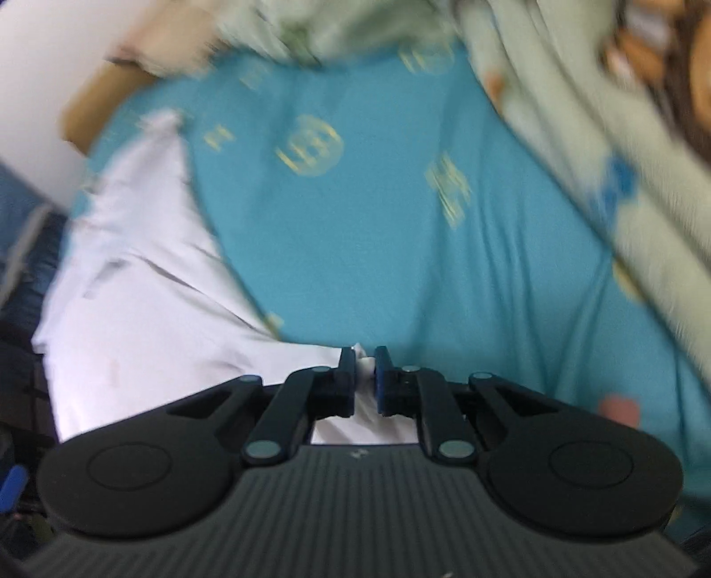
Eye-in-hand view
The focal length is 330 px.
> How far back from the lens is the spot at pixel (424,356) in cm?
20.7 cm
> Taking depth into account, what's the distance between the spot at pixel (617,223) and the spot at pixel (303,349) in cm?
22.4 cm
> Tell me the distance between the camera and the spot at pixel (303,343). Answer in cm.
23.6 cm
> Need the farther of the spot at pixel (303,349) and the spot at pixel (442,60) from the camera.
the spot at pixel (442,60)
> Where along the depth axis is the spot at pixel (368,15), counting from the camera in cm?
32.1 cm
